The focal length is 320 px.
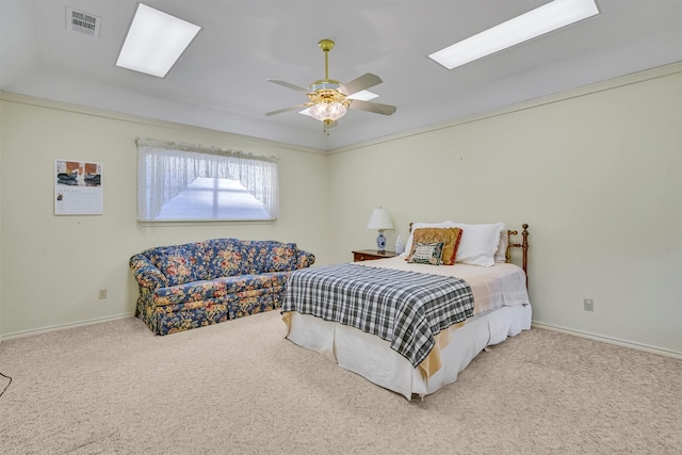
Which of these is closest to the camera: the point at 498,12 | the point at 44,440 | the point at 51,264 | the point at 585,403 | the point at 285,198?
the point at 44,440

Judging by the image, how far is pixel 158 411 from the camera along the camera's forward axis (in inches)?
79.0

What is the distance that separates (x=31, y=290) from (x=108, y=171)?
149 centimetres

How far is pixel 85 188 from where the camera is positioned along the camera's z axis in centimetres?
369

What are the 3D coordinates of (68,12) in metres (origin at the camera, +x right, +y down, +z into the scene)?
(-2.06, -1.63, 2.44)

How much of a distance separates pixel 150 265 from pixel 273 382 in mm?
2246

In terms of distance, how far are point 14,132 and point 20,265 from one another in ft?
4.49

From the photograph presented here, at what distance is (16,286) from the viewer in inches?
131

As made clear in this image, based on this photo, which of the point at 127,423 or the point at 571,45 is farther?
the point at 571,45

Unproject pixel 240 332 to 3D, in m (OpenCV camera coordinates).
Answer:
(-1.06, 1.11, 3.41)

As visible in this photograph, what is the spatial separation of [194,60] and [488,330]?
12.3 feet

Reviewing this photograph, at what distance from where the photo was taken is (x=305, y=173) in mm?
5793

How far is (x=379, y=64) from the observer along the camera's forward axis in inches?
128

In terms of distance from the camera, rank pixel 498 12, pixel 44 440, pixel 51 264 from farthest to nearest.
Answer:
pixel 51 264 → pixel 498 12 → pixel 44 440

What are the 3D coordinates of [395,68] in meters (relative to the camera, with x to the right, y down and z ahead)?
(0.57, -1.66, 3.37)

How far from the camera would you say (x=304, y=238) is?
577 centimetres

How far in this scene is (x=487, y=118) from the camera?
3.94 m

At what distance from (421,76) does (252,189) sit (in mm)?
2936

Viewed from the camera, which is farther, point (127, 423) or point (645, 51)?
point (645, 51)

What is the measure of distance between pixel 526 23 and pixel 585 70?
0.95 metres

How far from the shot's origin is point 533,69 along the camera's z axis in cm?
342

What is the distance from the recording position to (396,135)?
493cm

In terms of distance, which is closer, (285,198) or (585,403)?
(585,403)
